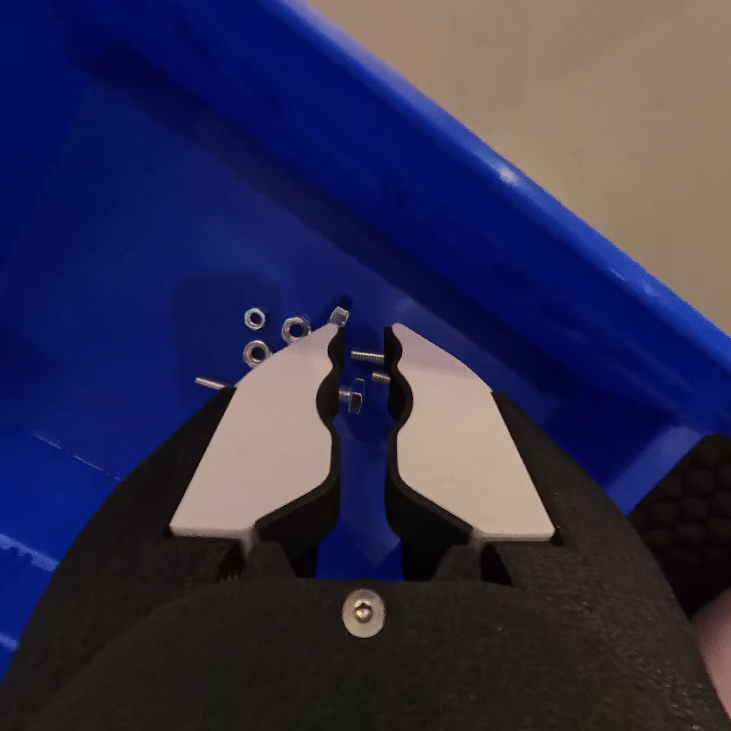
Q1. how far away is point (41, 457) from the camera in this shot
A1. 7.3 inches

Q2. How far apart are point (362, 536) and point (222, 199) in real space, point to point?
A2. 7.3 inches

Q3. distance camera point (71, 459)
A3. 7.6 inches

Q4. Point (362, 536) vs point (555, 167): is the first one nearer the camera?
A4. No

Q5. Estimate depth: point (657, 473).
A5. 5.8 inches

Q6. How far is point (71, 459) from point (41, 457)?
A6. 0.5 inches

